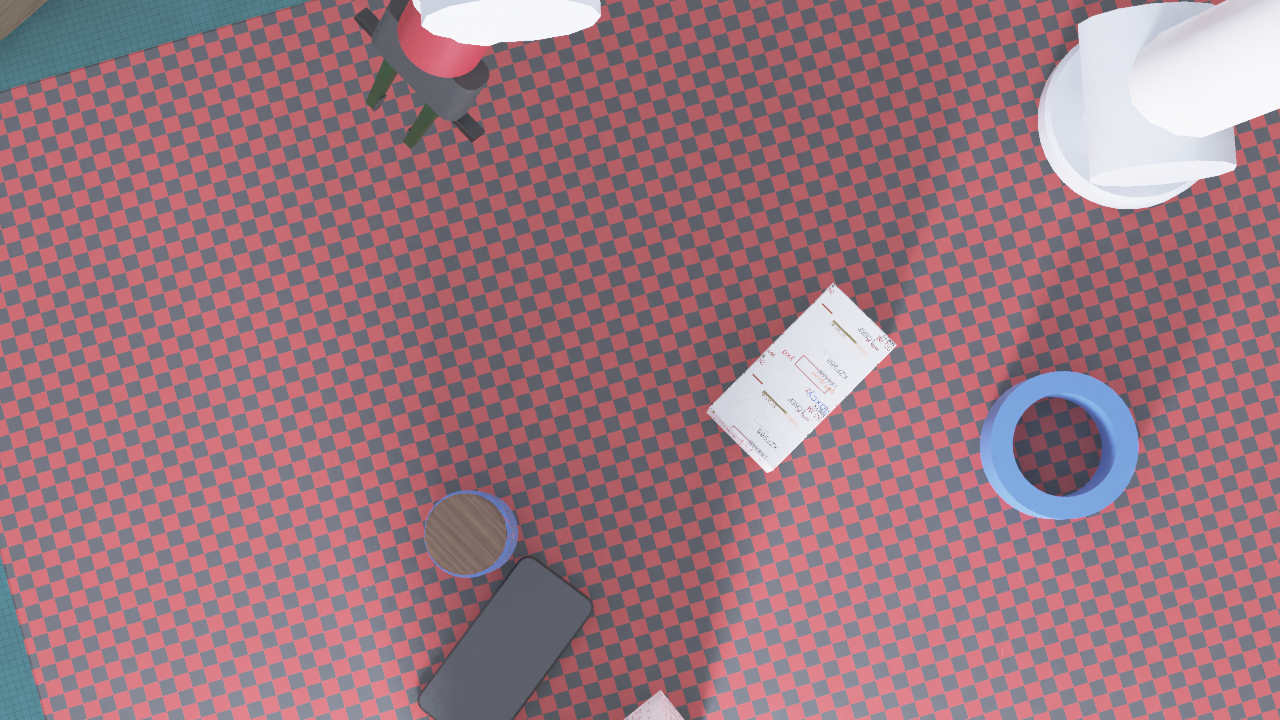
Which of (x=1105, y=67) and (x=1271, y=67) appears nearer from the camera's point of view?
(x=1271, y=67)

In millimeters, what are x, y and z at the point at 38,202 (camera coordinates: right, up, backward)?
(-459, 120, -1549)

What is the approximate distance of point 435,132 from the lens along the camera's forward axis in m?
1.55

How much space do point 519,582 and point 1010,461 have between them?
0.37 m

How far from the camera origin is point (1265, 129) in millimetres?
1550

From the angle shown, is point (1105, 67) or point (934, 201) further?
point (934, 201)

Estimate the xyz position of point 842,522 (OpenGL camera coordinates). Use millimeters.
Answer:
(152, -122, -1529)

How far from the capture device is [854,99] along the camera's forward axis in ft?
5.10

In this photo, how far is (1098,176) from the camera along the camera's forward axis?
1.45 meters

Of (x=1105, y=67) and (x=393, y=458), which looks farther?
(x=393, y=458)

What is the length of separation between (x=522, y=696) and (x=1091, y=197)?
56.8 cm

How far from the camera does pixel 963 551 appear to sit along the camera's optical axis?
1.53 meters

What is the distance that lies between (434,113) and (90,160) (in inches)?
13.95

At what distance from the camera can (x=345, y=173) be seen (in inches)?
61.04

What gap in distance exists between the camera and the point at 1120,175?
1.45m

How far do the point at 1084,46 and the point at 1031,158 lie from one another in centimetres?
12.0

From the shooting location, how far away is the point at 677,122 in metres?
1.55

